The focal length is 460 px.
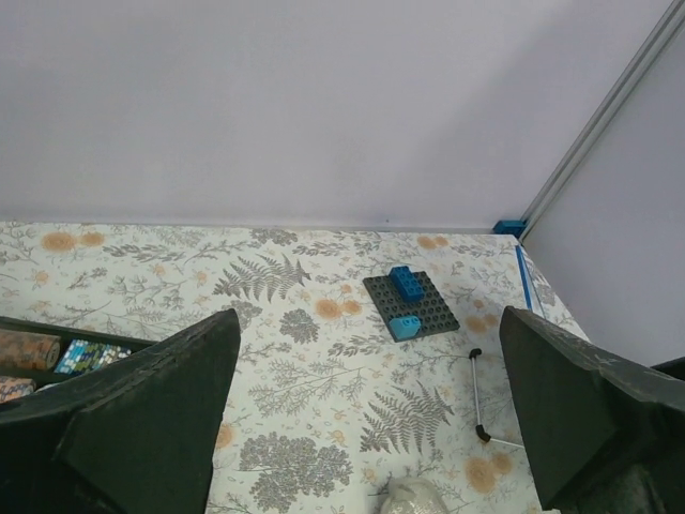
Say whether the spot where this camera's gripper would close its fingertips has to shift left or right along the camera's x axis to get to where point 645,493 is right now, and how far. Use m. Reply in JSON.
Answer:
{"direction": "right", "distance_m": 0.037}

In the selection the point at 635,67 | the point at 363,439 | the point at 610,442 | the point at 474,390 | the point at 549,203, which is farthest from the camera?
the point at 549,203

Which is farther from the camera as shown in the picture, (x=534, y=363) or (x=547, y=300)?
(x=547, y=300)

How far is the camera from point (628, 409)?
0.071 metres

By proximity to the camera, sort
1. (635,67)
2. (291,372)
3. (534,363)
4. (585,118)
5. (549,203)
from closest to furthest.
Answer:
(534,363) < (291,372) < (635,67) < (585,118) < (549,203)

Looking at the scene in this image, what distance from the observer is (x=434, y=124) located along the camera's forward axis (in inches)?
30.41

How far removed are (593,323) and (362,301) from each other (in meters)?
0.516

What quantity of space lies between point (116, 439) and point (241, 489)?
47.4cm

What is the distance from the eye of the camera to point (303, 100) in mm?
670

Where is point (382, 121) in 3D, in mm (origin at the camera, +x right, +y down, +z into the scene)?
(66, -217, 736)

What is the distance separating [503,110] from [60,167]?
27.21 inches

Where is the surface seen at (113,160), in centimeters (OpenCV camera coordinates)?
(-31.2, -13.3, 65.4)

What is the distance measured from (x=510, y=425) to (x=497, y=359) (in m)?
0.121

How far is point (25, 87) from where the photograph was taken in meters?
0.557

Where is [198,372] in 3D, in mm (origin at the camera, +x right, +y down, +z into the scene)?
(-36, 29, 117)

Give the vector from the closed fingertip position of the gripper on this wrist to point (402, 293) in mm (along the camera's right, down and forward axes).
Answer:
(92, 41, 611)

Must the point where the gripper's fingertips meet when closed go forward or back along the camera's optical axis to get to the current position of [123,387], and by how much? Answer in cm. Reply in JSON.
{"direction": "back", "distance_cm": 6.3}

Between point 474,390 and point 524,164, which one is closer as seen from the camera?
point 474,390

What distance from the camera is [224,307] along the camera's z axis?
0.663 meters

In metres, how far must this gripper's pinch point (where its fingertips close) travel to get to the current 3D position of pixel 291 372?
0.493

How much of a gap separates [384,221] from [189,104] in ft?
1.397

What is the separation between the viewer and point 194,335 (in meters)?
0.116

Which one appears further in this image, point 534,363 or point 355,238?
point 355,238

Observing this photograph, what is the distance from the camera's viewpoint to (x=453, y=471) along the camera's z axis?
0.574 metres

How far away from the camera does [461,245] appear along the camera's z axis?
935 mm

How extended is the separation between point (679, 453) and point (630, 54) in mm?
950

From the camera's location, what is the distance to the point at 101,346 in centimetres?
50.7
